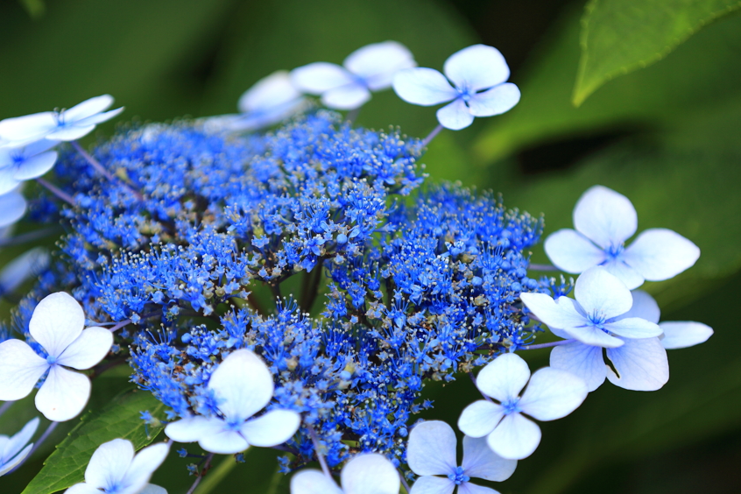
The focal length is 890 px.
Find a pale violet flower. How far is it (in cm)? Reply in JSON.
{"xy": [633, 351], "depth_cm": 18.4}
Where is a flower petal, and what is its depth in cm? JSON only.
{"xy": [660, 254], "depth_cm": 20.9}
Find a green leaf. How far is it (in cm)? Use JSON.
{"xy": [91, 440], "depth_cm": 18.2}
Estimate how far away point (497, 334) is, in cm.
18.7
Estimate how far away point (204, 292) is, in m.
0.189
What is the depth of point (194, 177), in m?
0.218
